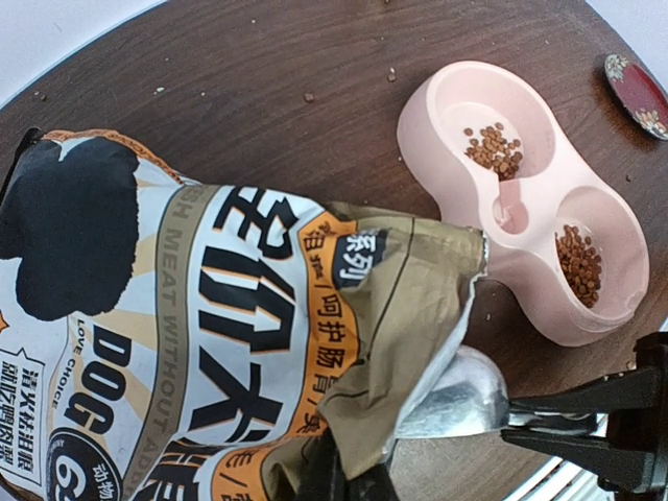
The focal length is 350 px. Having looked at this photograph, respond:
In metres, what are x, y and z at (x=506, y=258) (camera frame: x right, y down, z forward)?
(0.127, -0.002, 0.253)

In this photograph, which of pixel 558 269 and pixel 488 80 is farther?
pixel 488 80

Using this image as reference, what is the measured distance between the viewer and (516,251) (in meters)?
0.245

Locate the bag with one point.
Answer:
(210, 346)

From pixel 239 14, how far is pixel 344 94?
191mm

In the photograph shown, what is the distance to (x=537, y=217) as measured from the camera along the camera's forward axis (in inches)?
9.88

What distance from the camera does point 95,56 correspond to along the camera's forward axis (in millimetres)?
326

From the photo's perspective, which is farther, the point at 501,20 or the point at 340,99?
the point at 501,20

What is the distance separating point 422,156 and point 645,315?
1.033ft

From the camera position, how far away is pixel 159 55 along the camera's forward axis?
328 mm

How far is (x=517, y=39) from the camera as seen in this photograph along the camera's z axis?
0.373 metres

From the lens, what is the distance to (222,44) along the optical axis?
1.098ft

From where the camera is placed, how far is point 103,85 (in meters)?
0.315

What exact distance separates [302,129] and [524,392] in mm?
314

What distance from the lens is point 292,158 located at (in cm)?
30.4

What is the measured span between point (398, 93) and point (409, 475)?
1.167ft

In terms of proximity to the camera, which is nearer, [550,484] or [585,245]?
[550,484]

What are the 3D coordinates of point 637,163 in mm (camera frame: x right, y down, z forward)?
(392, -130, 343)
